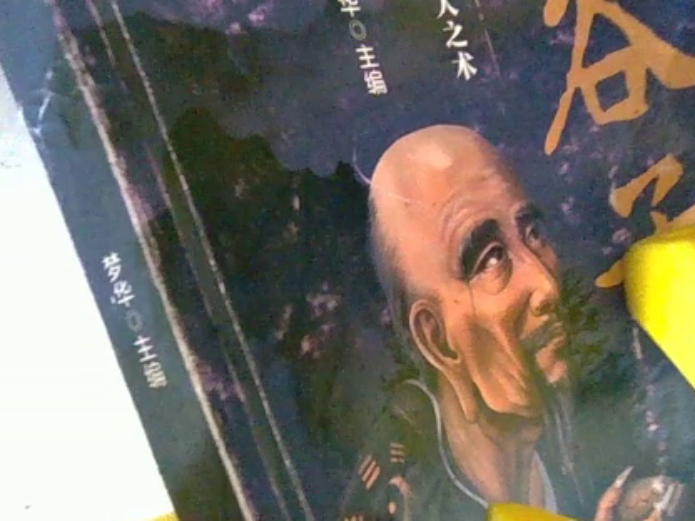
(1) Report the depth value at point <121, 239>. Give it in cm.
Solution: The distance between the lens and point <121, 239> is 7.6 cm.
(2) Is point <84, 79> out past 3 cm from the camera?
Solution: Yes.
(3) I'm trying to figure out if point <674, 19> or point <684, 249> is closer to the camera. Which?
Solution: Between point <674, 19> and point <684, 249>, the one closer to the camera is point <684, 249>.
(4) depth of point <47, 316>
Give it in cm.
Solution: The camera's distance to point <47, 316> comes out to 11.0 cm.
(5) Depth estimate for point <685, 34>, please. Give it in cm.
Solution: The photo places point <685, 34> at a depth of 13.5 cm.
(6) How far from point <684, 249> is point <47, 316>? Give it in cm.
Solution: The straight-line distance between point <47, 316> and point <684, 249> is 10.5 cm.
